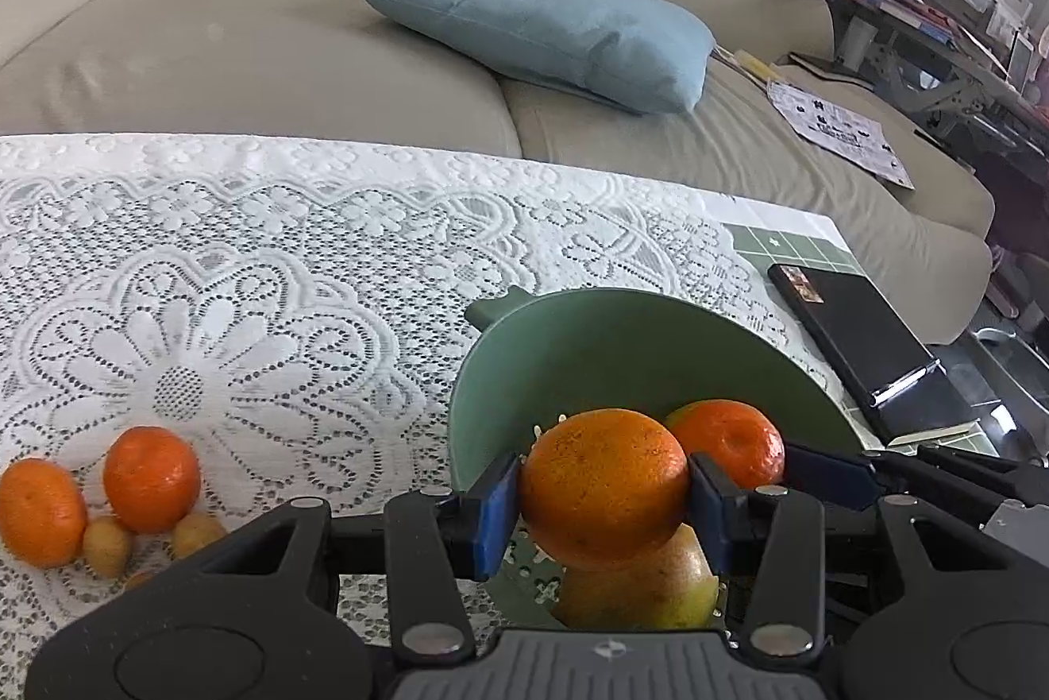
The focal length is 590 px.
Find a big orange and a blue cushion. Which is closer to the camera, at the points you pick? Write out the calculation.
Big orange: pixel (603, 485), depth ≈ 13.0 cm
Blue cushion: pixel (550, 26), depth ≈ 64.8 cm
Depths: 13.0 < 64.8
Closer: big orange
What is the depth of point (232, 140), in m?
0.412
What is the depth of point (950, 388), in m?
0.483
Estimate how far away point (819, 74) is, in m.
1.301
